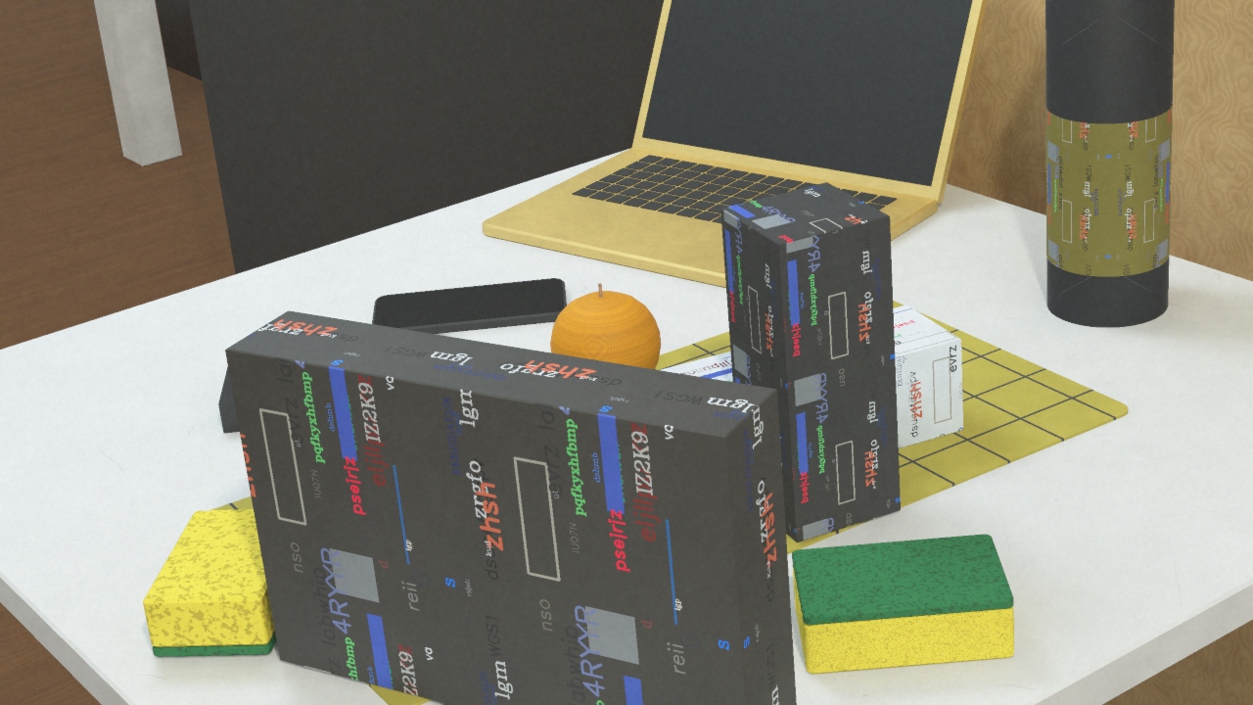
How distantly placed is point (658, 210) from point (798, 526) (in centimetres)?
57.4

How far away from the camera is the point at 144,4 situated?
4.115 metres

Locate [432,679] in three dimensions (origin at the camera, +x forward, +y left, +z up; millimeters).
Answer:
(1162, 106, -178)

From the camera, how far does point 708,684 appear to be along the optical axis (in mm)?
1062

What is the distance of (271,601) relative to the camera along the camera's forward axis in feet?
3.947

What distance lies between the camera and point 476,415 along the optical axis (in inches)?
42.04

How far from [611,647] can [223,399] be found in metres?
0.518

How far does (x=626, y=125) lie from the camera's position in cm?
279.6

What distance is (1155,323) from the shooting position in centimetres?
154.4

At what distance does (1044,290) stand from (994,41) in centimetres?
30.8

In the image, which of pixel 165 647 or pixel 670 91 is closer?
pixel 165 647

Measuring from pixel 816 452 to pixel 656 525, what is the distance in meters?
0.259

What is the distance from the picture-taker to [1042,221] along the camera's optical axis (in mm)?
1744

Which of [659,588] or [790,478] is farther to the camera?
[790,478]

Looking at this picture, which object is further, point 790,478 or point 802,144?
point 802,144

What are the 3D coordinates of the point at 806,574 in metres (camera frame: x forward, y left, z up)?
(1.188, -0.100, -0.124)

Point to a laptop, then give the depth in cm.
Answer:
(767, 126), 188.3 cm

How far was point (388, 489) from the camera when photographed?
1.120 meters
